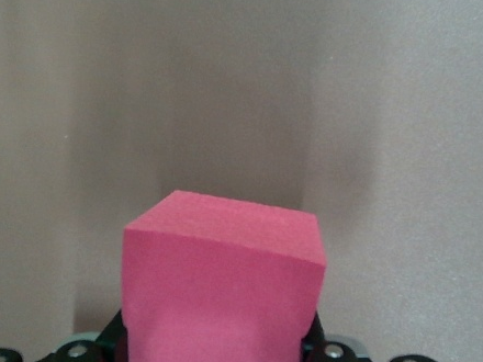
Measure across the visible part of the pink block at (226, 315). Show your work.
Actual size ~ 5.4 cm
Opposite edges: (123, 299), (307, 329)
Size in the image = sqrt((307 - 123)**2 + (329 - 299)**2) = 186 px
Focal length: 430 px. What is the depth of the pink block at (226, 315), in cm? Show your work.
Depth = focal length * actual size / size in the image = 430 * 5.4 / 186 = 12.5 cm
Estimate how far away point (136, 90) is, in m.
0.210
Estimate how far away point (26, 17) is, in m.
0.220
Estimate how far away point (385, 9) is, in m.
0.185
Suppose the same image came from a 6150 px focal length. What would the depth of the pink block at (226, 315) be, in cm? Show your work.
Depth = focal length * actual size / size in the image = 6150 * 5.4 / 186 = 178.5 cm
